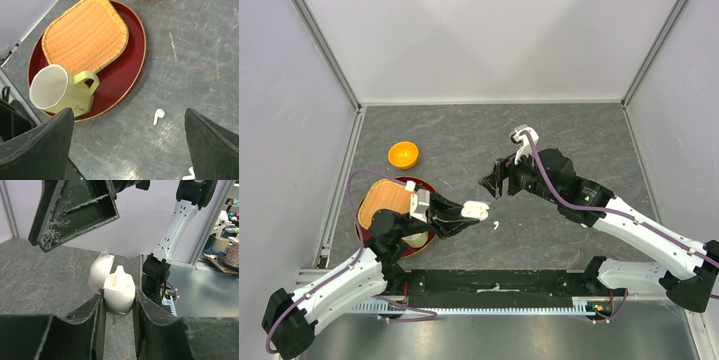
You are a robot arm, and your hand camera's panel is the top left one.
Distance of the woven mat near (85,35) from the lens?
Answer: roughly 565 millimeters
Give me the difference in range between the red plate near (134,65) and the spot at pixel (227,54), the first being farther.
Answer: roughly 67 millimeters
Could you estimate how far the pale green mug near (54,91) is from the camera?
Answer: roughly 428 millimeters
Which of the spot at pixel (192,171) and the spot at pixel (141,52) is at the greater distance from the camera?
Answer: the spot at pixel (141,52)
